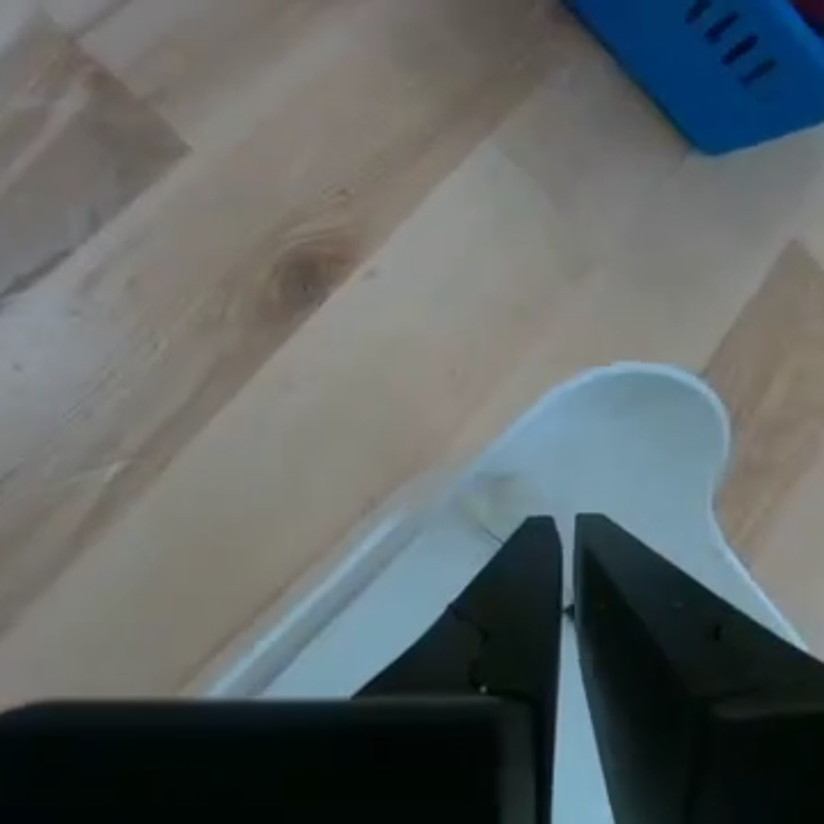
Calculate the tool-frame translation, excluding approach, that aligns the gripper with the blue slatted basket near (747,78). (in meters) To line the gripper up with the blue slatted basket near (747,78) in its own frame, it should move 0.050 m right and 0.072 m up.
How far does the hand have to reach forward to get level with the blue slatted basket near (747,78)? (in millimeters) To be level with the blue slatted basket near (747,78), the gripper must still advance 106 mm.
